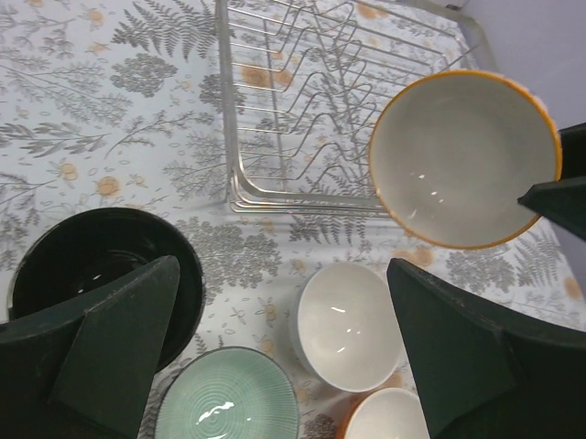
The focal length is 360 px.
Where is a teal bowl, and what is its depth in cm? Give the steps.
Location: (233, 393)
Endpoints: (167, 392), (293, 392)
Apparent size = 293 - 167 = 126 px
Physical size: about 10.3 cm
Distance = focal length * physical size / apparent size = 360 * 10.3 / 126 = 29.4 cm
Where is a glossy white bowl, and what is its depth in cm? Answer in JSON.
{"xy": [344, 325], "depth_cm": 38.4}
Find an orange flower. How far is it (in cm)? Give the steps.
Location: (255, 77)
Endpoints: (242, 75), (269, 78)
Apparent size = sqrt((269 - 242)^2 + (78 - 75)^2) = 27 px
Physical size: about 3.7 cm
Distance = focal length * physical size / apparent size = 360 * 3.7 / 27 = 49.3 cm
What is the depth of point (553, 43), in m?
0.631
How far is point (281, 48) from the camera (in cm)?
50.4
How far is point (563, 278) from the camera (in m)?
0.605
